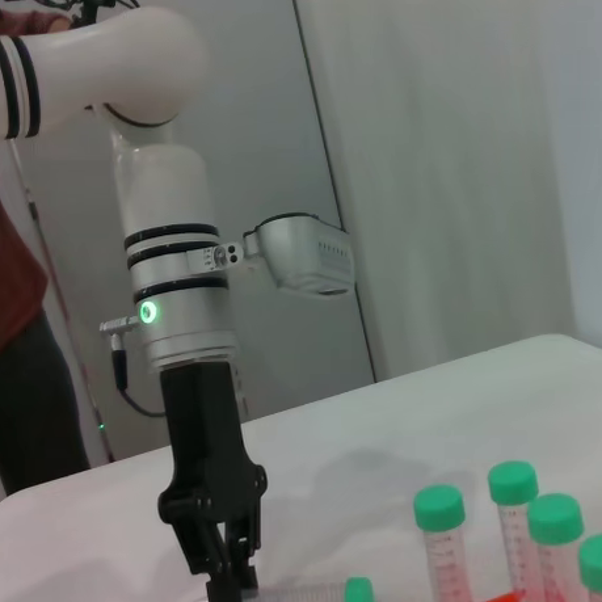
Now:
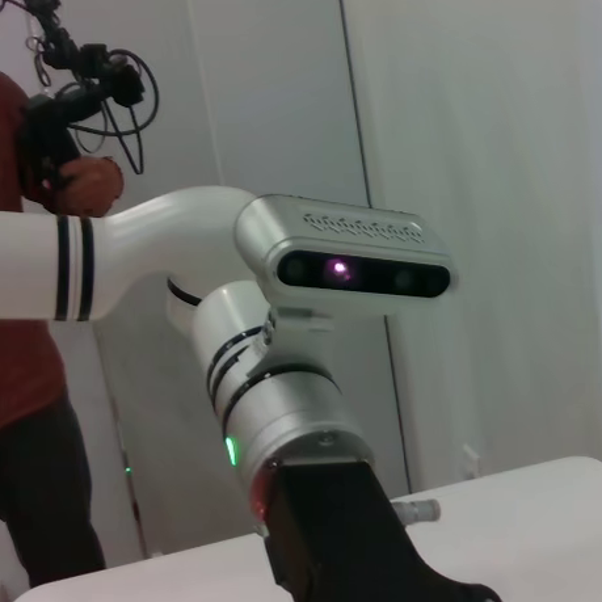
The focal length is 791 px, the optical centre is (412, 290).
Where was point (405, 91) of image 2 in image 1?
[346, 12]
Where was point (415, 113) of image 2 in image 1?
[358, 34]
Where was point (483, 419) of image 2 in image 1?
[451, 335]
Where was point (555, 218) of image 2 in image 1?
[506, 119]
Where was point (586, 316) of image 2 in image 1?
[544, 213]
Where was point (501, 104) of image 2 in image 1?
[444, 10]
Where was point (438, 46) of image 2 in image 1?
out of view
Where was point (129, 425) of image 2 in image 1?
[96, 380]
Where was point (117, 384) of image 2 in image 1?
[80, 340]
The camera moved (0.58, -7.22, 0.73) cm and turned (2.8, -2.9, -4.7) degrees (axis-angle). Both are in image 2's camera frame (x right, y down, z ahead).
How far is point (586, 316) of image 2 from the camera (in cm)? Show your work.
Same point in image 1: (544, 213)
Lens distortion: small
With the camera's turn undone = (544, 213) rotated by (-2.8, 2.9, 4.7) degrees = (589, 264)
Parallax in y = 264 − 316 = -52 px
Pixels from centre = 264 − 290 = -26 px
Depth = (focal length × move down − pixels from centre × move ahead) ÷ parallax = (791 × (-7.22) − (-26) × 0.73) ÷ (-52) = (-5711.02 − (-18.98)) ÷ (-52) = -5692.04 ÷ (-52) = 109.5 cm
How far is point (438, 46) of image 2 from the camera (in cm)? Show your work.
Same point in image 1: out of view, so can't triangulate
Depth by eye ≈ 138.9 cm
